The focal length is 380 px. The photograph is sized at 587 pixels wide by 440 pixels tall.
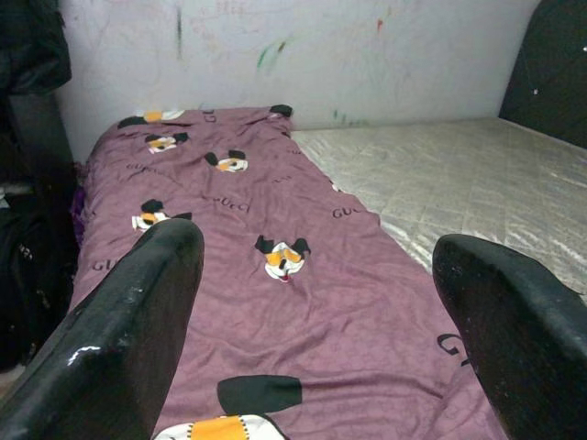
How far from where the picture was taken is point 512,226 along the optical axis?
89.4 centimetres

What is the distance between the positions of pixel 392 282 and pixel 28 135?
0.898m

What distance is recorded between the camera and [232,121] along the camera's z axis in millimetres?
1272

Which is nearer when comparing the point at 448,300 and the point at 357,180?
the point at 448,300

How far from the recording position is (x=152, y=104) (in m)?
1.232

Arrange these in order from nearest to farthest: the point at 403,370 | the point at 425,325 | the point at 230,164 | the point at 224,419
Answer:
the point at 224,419
the point at 403,370
the point at 425,325
the point at 230,164

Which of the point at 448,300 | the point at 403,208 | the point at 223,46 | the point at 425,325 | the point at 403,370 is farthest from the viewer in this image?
the point at 223,46

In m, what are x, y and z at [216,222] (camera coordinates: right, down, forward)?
(-0.169, 0.006, 0.811)

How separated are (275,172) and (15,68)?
617 millimetres

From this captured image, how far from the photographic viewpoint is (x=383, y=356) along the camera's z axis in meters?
0.529

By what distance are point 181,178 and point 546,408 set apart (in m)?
0.968

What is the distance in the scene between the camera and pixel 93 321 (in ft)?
0.193

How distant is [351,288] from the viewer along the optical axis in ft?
2.126

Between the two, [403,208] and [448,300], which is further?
[403,208]

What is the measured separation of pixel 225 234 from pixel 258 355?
0.313 m

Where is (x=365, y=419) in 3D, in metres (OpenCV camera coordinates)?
(0.086, 0.243, 0.451)

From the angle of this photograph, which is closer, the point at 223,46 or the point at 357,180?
the point at 357,180

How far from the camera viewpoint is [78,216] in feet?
3.591

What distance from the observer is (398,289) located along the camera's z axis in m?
0.645

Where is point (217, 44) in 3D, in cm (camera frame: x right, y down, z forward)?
(-25.0, -57.0, 121.5)

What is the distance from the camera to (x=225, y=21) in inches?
46.89

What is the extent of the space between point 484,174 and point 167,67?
3.493 ft

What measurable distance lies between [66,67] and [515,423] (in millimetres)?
1086
